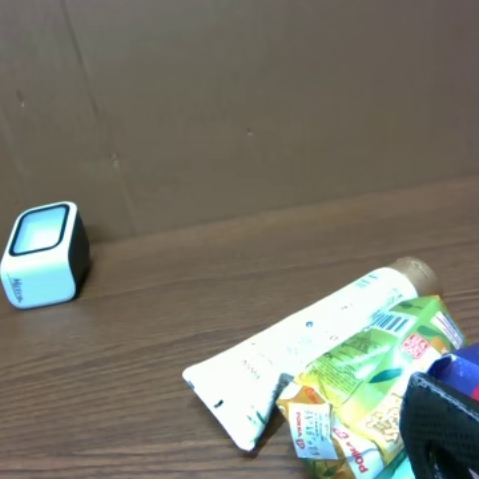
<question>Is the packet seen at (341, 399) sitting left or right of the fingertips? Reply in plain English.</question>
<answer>Right, no doubt.</answer>
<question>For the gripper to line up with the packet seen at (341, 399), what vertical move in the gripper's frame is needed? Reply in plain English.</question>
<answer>Moving 0.125 m down aligns it.</answer>
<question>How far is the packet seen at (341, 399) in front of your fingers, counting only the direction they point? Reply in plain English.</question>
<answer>Around 0.123 m to go.</answer>
